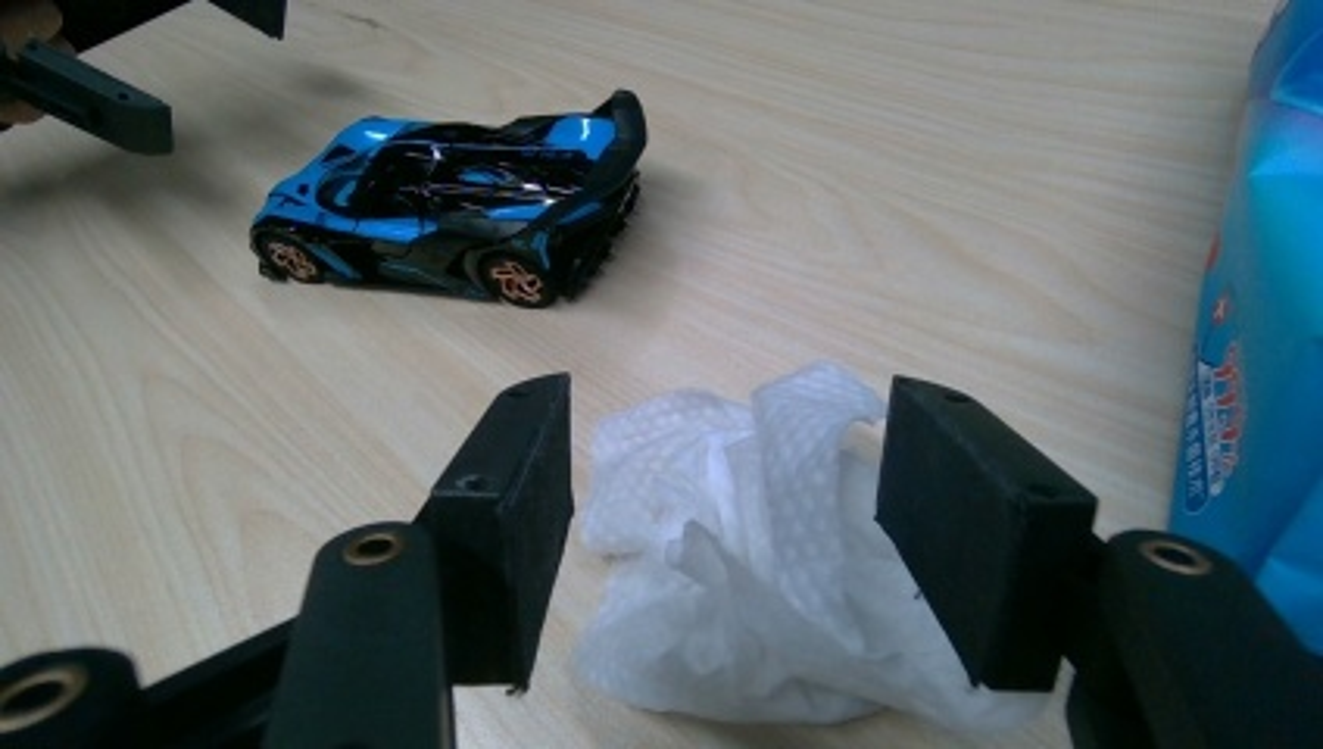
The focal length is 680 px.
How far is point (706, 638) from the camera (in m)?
0.11
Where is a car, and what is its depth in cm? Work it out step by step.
Location: (450, 195)
Opposite edges: (249, 233), (637, 193)
Apparent size = √((637 - 249)² + (233 - 193)²) = 390 px
Physical size ≈ 12.9 cm
Distance = focal length · physical size / apparent size = 680 · 12.9 / 390 = 22.5 cm
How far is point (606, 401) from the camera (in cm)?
18.0
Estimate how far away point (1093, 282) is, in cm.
17.5
